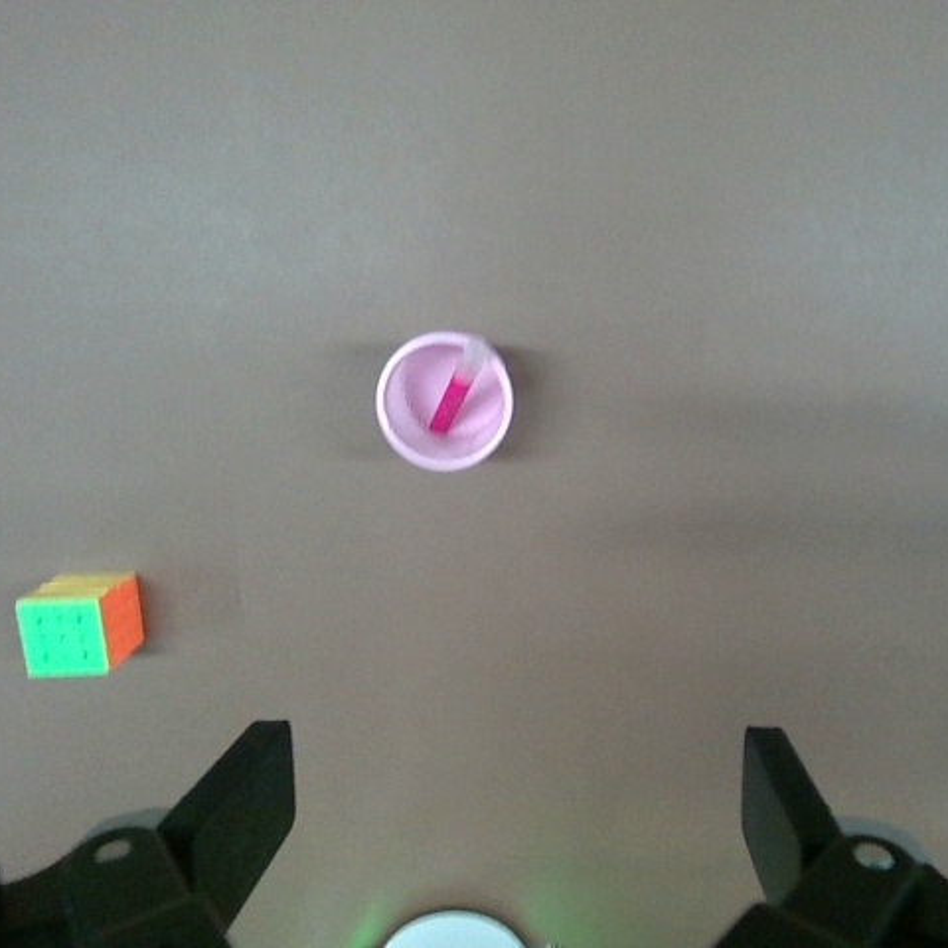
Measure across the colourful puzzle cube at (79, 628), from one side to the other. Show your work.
True span ≈ 7.8 cm
Edges: (76, 576), (83, 675)
Span in pixels = sqrt((83 - 76)^2 + (675 - 576)^2) = 99 px
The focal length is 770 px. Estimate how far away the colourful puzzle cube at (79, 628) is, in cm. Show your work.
Distance from the camera = focal length * true span / span in pixels = 770 * 7.8 / 99 = 60.7 cm
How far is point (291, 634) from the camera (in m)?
0.639
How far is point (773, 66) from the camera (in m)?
0.565
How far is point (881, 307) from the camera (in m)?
0.609
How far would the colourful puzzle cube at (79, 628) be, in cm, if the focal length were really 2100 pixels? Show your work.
Distance from the camera = focal length * true span / span in pixels = 2100 * 7.8 / 99 = 165.5 cm
